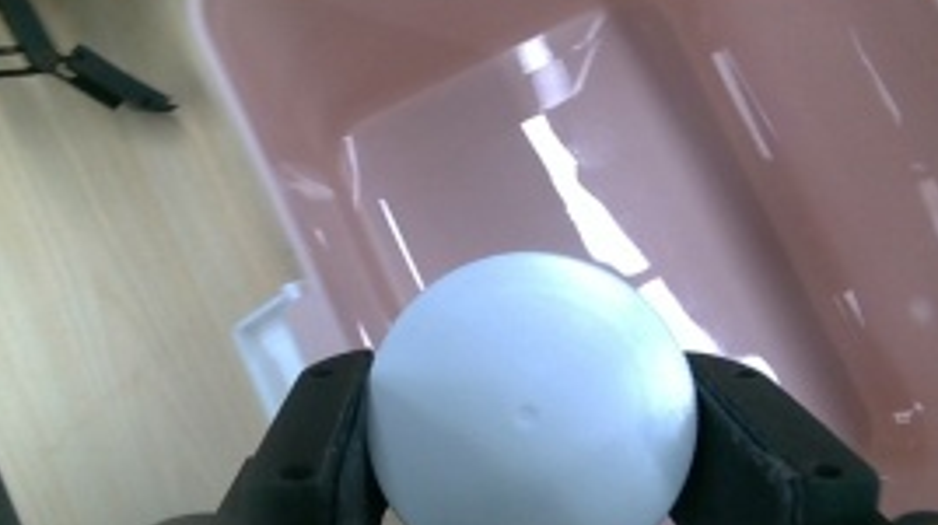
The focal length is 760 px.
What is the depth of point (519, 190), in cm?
29.7
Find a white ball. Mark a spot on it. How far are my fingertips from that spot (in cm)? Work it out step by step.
Where the fingertips would meet: at (517, 411), depth ~ 11.2 cm
White ball: at (533, 390), depth ~ 8.3 cm
Ahead = object depth - fingertip depth = 8.3 - 11.2 = -2.9 cm
Right of the fingertips ~ -0.1 cm
Down from the fingertips ~ -0.4 cm
Total distance = sqrt(ahead**2 + right**2 + down**2) = sqrt((-2.9)**2 + (-0.1)**2 + (-0.4)**2) = 2.9 cm
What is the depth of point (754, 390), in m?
0.089
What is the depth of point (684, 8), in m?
0.291
